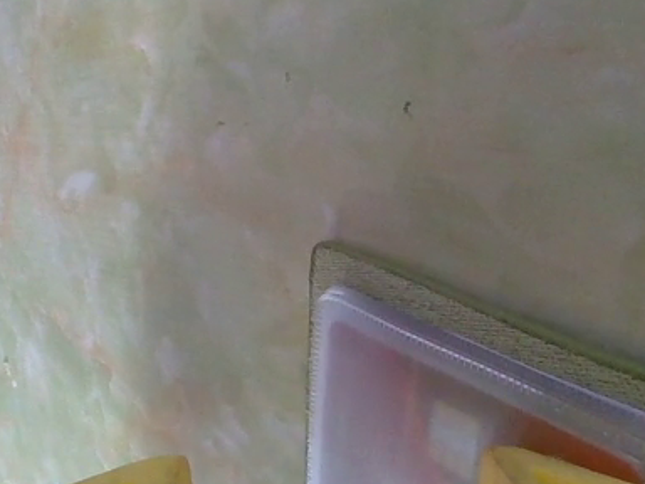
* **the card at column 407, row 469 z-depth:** 11.9 cm
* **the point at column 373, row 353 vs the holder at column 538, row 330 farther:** the point at column 373, row 353
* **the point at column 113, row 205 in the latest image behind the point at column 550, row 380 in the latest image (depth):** 9.1 cm
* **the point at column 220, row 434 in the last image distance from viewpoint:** 17.2 cm
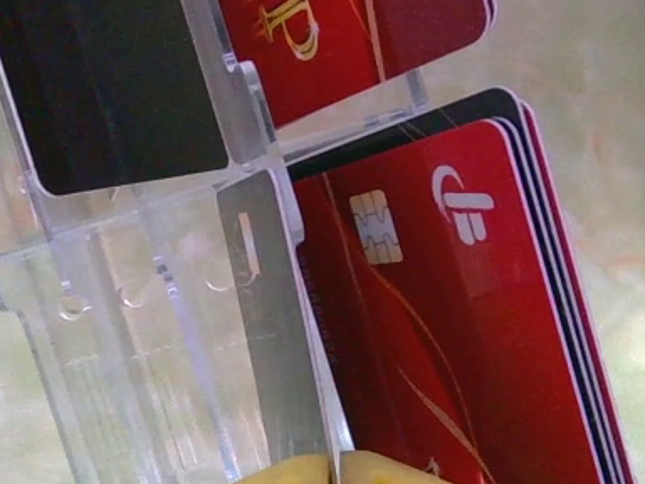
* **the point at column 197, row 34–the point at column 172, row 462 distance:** 12.9 cm
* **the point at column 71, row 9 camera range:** 11.0 cm
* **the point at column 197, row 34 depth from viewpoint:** 11.2 cm
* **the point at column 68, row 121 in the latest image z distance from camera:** 10.2 cm
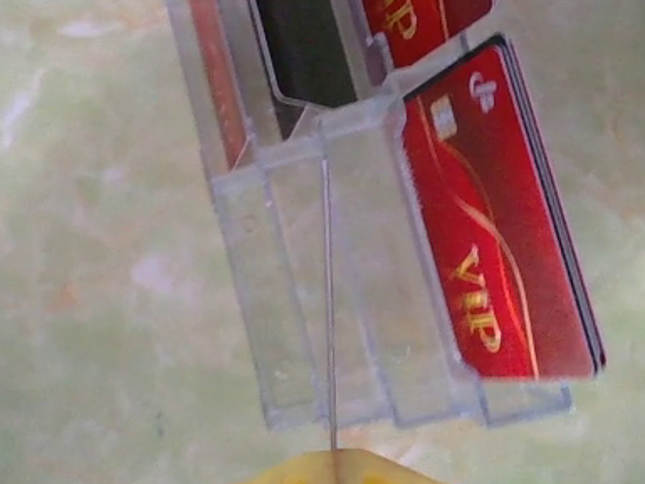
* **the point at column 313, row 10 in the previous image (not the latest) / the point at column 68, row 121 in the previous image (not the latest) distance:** 4.2 cm
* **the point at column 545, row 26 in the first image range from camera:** 8.4 cm
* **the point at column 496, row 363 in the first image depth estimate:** 10.0 cm
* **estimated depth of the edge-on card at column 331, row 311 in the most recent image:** 27.4 cm
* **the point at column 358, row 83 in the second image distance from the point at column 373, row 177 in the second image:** 1.3 cm
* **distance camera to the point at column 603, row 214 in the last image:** 26.6 cm
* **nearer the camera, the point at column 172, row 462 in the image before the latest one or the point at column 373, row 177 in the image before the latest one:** the point at column 373, row 177 in the image before the latest one
